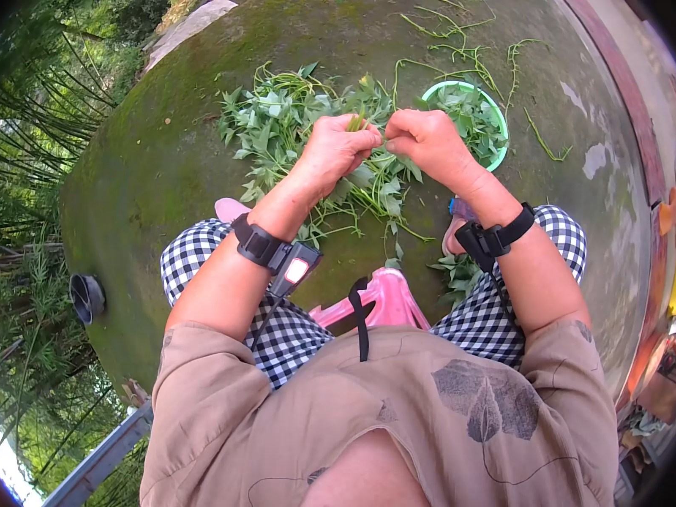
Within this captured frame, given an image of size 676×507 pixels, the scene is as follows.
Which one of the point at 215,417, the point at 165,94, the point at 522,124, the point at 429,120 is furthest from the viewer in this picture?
the point at 165,94

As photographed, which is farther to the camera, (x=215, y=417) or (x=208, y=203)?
(x=208, y=203)

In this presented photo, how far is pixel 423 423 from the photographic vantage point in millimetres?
183

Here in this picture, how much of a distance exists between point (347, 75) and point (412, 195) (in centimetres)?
43.8

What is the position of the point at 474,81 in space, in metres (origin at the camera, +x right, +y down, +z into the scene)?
(0.465, -0.581, 0.649)

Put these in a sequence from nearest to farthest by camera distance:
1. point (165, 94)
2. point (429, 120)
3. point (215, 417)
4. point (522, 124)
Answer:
point (215, 417) → point (429, 120) → point (522, 124) → point (165, 94)

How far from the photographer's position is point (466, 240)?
1.045 ft

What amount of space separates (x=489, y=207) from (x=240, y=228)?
0.912ft

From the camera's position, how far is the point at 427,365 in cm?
22.8

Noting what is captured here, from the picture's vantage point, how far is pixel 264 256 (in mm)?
273

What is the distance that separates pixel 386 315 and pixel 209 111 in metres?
0.881

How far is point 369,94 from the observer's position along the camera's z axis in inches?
26.71

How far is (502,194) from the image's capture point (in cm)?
24.9

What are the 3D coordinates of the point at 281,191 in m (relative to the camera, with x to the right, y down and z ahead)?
(-0.061, -0.067, 0.271)

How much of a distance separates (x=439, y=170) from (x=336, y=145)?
117mm

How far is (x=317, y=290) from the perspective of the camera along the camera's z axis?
0.829 metres

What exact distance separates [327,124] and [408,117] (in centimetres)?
9.3

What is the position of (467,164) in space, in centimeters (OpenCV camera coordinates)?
(14.4, -9.9, 25.3)

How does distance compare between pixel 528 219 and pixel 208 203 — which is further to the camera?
pixel 208 203

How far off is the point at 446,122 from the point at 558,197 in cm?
81.8

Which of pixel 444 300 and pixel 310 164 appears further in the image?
pixel 444 300

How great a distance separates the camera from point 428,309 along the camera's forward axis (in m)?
0.814

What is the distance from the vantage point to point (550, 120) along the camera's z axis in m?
0.632
